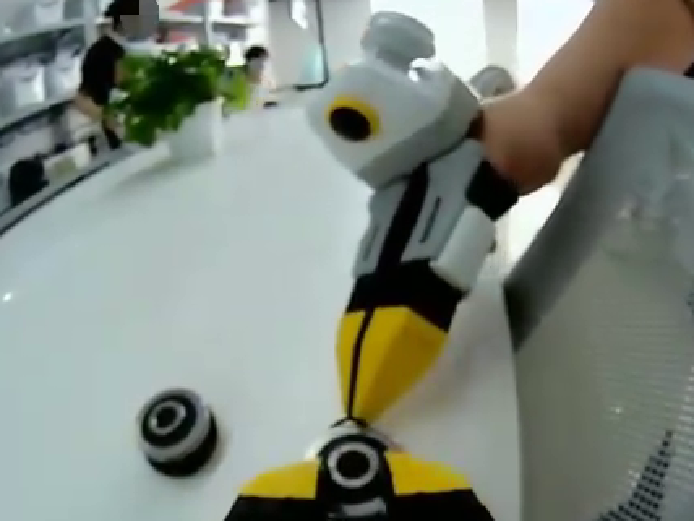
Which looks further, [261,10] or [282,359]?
[261,10]

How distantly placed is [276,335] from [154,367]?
8.5cm

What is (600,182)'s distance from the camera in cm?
17.2

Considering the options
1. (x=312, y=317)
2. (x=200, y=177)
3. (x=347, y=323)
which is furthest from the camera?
(x=200, y=177)

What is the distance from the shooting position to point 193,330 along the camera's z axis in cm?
22.1

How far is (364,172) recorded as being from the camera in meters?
0.191

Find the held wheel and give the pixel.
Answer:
[352,466]

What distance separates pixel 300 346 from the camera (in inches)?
7.89

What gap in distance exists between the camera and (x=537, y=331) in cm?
21.7

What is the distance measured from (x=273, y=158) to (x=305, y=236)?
0.353 m

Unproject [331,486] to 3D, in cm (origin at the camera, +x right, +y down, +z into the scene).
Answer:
(-0.6, 8.1, 10.6)

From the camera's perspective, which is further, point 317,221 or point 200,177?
point 200,177

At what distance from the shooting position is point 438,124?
149 mm

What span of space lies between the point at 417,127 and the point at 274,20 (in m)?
5.450

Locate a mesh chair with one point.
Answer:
[691,327]

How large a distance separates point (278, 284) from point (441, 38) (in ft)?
17.251

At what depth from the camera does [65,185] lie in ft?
5.765

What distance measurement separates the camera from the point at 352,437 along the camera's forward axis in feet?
0.410

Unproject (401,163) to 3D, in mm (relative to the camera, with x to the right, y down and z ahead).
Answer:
(28, -52, 177)
